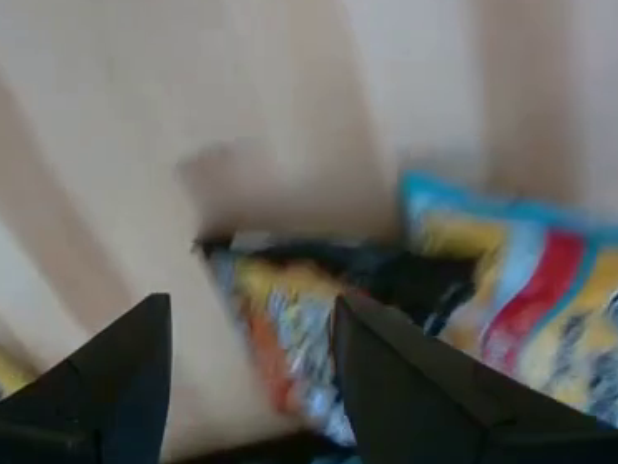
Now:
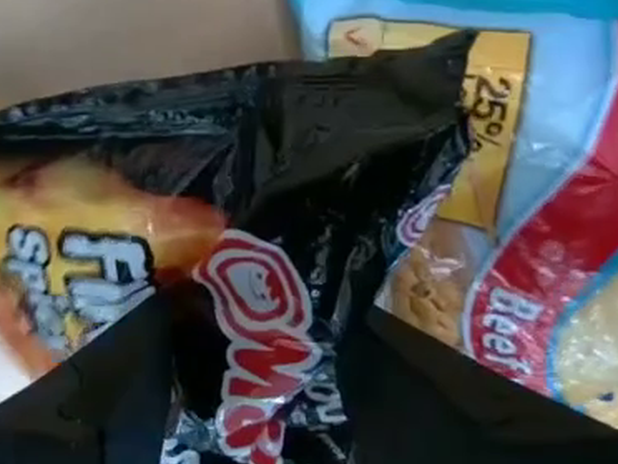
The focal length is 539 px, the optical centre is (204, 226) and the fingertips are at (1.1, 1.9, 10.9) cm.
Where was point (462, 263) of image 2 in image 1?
[475, 324]
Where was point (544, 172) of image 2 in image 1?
[509, 287]
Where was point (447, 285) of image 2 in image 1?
[469, 332]
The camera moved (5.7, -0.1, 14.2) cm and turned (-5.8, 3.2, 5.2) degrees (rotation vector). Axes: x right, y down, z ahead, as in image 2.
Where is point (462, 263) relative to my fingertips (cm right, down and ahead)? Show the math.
In image 1: (475, 324)
Lens distortion: small, but the parallax is too slight for a reliable depth
Depth by eye ≈ 10.6 cm
Right of the camera = (x - centre x) · depth / focal length = (462 - 204) · 10.6 / 539 = 5.1 cm
Down from the camera = (y - centre y) · depth / focal length = (263 - 226) · 10.6 / 539 = 0.7 cm
From the fingertips = (right, down, depth) - fingertips = (5.1, 0.7, 10.6) - (1.1, 1.9, 10.9) = (4.0, -1.2, -0.3) cm
Between the fingers? maybe
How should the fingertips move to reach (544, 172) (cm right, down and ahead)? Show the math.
In image 1: (509, 287)
Lens distortion: small
Corrected for the turn = (509, 287) rotated by (5.8, -3.2, -5.2) degrees = (471, 206)
Parallax in x = 471 - 544 = -73 px
Pixels from centre = 471 - 204 = 267 px
Depth = (focal length · move right - pixels from centre · move ahead) / parallax = (539 · 5.7 - 267 · 14.2) / (-73) = (3072.3 - 3791.4) / (-73) = -719.1 / (-73) = 9.9 cm
Right of the camera = (x - centre x) · depth / focal length = (544 - 204) · 9.9 / 539 = 6.2 cm
Down from the camera = (y - centre y) · depth / focal length = (172 - 226) · 9.9 / 539 = -1.0 cm
From the fingertips = (right, down, depth) - fingertips = (6.2, -1.0, 9.9) - (1.1, 1.9, 10.9) = (5.1, -2.9, -1.0) cm
Between the fingers? no
